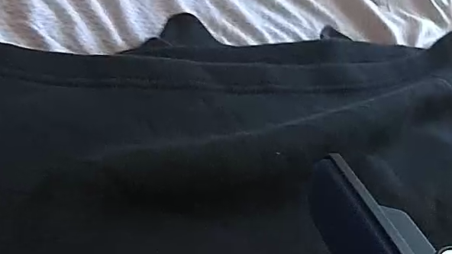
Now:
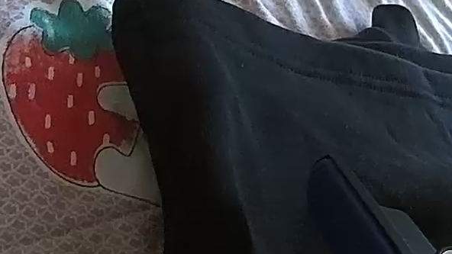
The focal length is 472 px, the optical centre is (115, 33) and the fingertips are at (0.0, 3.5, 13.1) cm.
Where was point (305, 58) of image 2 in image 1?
[59, 72]
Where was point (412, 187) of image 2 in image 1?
[159, 168]
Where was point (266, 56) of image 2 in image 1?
[13, 75]
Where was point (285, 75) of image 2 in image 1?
[31, 88]
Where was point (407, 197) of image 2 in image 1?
[153, 178]
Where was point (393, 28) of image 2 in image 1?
[174, 34]
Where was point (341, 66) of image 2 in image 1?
[100, 74]
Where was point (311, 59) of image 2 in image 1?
[67, 72]
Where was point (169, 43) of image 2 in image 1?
out of view
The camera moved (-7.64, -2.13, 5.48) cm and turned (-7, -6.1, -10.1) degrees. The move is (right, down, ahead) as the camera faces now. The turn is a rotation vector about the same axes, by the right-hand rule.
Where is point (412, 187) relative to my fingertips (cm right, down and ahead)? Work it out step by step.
Same point in image 1: (159, 168)
Lens distortion: too large to triangulate
Estimated depth ≈ 14.1 cm
Right of the camera ≈ 10.9 cm
Down from the camera ≈ 5.7 cm
From the fingertips = (right, down, depth) − fingertips = (10.9, 5.7, 14.1) − (0.0, 3.5, 13.1) = (10.9, 2.2, 1.0) cm
Between the fingers? no
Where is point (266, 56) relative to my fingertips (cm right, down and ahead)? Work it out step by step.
Same point in image 1: (13, 75)
Lens distortion: small
Without the rotation = (13, 75) rotated by (7, 6.1, 10.1) degrees = (64, 3)
Shift in x = 64 − 266 = -202 px
Pixels from centre = 64 − 115 = -51 px
Depth = (focal length × move right − pixels from centre × move ahead) / shift = (472 × (-7.64) − (-51) × 5.48) / (-202) = (-3606.08 − (-279.48)) / (-202) = -3326.6 / (-202) = 16.5 cm
Right of the camera ≈ 5.5 cm
Down from the camera ≈ 0.9 cm
From the fingertips = (right, down, depth) − fingertips = (5.5, 0.9, 16.5) − (0.0, 3.5, 13.1) = (5.5, -2.6, 3.4) cm
Between the fingers? no
